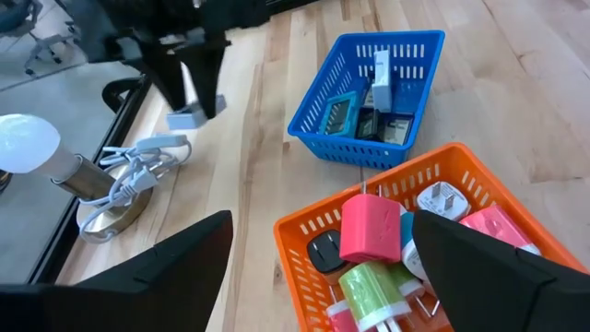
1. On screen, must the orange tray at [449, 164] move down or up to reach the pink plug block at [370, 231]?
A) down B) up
A) down
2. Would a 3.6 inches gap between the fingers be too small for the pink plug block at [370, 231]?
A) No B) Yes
A) No
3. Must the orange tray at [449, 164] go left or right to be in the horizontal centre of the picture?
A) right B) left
B) left
